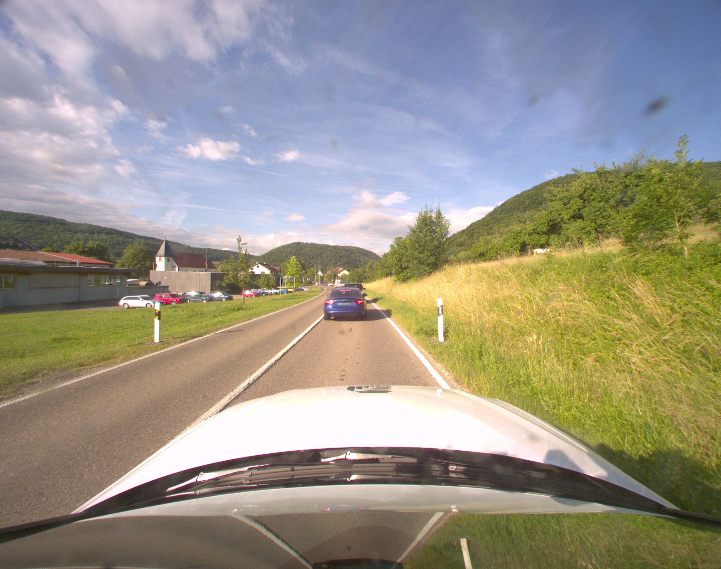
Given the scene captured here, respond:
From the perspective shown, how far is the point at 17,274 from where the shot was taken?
1223 inches

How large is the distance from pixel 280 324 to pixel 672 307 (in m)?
10.3

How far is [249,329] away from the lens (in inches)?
364

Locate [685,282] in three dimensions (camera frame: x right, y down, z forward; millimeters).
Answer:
(6378, -7, 5371)

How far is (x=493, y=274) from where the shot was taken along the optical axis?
47.0 feet

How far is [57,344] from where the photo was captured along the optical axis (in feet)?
32.4

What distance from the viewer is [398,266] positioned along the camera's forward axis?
35078 millimetres

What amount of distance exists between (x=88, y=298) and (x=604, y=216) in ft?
200

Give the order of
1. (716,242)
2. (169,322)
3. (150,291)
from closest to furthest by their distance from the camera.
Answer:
1. (716,242)
2. (169,322)
3. (150,291)

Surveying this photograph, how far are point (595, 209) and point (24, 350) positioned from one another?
3224 cm

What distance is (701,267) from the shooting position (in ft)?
18.3

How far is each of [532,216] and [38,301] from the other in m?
56.4

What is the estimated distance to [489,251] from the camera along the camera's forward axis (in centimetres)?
4694

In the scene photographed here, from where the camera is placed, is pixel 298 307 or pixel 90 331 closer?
pixel 90 331

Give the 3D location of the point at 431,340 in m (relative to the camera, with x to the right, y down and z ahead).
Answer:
(1.60, 1.39, 6.57)

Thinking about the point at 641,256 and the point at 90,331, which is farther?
the point at 90,331

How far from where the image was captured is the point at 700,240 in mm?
6714

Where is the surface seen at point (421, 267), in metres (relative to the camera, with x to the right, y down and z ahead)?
(5.70, -1.51, 27.79)

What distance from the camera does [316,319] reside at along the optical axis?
11722mm

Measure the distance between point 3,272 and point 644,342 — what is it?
51350 mm

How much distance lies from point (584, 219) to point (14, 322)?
42.9 m

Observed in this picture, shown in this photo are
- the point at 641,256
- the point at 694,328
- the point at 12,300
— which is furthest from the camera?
the point at 12,300

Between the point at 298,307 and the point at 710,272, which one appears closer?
the point at 710,272
